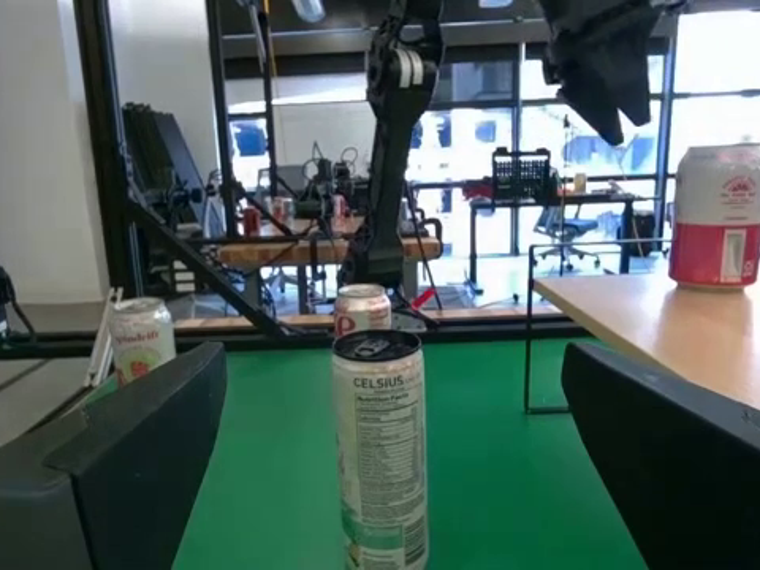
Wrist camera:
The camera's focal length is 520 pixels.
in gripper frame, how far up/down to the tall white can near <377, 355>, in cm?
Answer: down: 7.7
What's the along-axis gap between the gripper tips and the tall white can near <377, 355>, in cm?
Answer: 15.0
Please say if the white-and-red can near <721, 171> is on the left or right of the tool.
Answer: right
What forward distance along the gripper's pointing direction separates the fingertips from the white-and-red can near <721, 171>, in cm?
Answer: 31.1
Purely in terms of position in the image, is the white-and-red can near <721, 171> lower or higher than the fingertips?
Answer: higher
